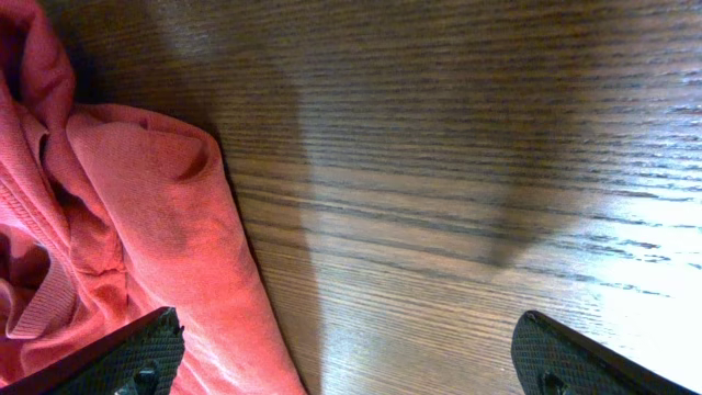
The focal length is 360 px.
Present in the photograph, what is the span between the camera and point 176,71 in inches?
4.97

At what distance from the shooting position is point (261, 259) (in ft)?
0.51

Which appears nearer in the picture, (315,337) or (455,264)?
(455,264)

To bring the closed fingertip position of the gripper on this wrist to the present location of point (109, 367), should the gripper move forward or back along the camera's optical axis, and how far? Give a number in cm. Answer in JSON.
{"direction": "back", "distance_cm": 2.8}

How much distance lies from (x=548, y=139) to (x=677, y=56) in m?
0.03

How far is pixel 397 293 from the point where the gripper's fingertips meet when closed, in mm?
42

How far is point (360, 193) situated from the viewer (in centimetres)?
11.8

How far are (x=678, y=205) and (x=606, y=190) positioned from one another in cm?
1.5

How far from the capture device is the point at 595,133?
83 mm

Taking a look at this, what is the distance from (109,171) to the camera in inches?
4.59

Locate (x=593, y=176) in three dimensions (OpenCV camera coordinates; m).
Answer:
(0.061, -0.005, 0.087)

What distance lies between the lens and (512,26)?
3.13 inches

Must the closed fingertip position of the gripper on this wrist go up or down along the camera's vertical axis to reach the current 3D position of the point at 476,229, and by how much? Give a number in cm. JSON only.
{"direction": "up", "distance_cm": 2.5}

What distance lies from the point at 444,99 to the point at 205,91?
0.08 meters

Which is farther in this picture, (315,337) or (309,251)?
(315,337)

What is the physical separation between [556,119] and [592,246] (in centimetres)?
3.7

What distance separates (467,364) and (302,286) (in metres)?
0.07

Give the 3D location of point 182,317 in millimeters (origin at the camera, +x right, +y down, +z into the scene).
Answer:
(-65, 48, 140)

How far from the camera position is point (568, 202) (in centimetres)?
9.2

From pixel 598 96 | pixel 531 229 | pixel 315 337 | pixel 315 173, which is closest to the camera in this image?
pixel 598 96

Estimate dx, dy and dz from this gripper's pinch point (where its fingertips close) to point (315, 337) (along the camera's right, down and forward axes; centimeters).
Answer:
(-1.5, 3.2, 7.3)

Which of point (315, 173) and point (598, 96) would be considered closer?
point (598, 96)

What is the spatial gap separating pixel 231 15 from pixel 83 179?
0.08 meters

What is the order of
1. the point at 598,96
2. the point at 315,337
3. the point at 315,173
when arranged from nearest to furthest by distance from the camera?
the point at 598,96, the point at 315,173, the point at 315,337

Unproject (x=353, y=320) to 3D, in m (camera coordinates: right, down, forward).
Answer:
(0.003, 0.053, 0.151)

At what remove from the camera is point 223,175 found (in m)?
0.13

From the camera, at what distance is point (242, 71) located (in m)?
0.12
